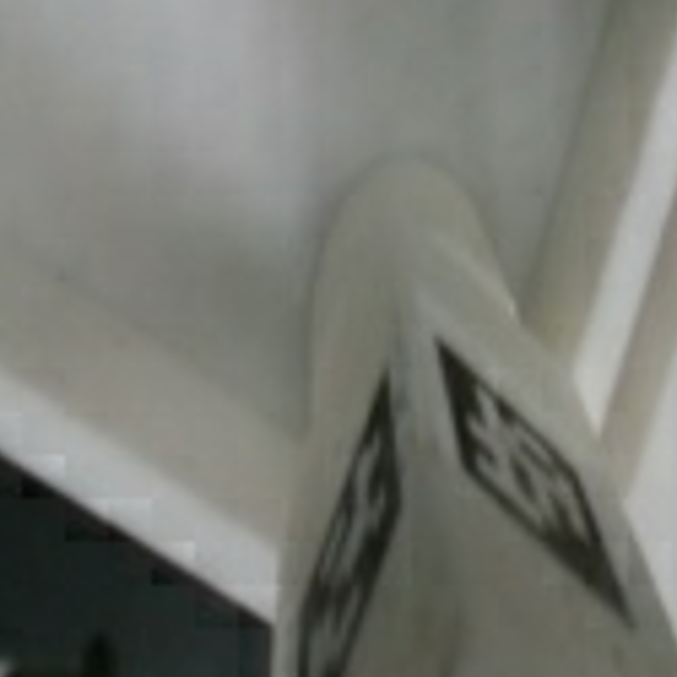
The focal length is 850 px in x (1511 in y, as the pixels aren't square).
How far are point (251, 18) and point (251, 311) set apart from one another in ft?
0.093

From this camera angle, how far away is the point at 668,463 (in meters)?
0.127

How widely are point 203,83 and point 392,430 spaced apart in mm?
69

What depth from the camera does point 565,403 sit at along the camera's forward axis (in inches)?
4.34

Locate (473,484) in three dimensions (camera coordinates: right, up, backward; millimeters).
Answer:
(12, -7, -77)

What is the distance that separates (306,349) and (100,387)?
35mm

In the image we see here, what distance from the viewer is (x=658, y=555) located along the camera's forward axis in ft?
0.426

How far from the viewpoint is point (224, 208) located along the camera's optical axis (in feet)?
0.479

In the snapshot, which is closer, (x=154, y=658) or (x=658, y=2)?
(x=658, y=2)

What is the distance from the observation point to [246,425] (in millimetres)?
148

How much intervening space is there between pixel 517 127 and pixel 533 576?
0.265 ft

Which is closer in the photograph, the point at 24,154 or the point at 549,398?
the point at 549,398

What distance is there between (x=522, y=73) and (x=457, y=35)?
0.012 m

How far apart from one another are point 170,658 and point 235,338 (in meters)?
0.038

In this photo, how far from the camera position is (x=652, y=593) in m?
0.089

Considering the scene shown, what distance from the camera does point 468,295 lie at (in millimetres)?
114

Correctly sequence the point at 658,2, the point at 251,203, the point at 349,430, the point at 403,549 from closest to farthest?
the point at 403,549 → the point at 349,430 → the point at 658,2 → the point at 251,203

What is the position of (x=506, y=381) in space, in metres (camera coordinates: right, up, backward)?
(0.020, -0.003, -0.100)

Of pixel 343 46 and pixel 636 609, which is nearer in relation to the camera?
pixel 636 609

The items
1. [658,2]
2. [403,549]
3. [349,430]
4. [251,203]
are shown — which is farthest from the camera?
[251,203]

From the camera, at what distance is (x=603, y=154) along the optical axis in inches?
5.17

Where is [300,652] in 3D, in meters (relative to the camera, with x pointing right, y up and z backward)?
(-0.004, -0.019, -0.095)

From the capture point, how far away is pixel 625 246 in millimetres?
122
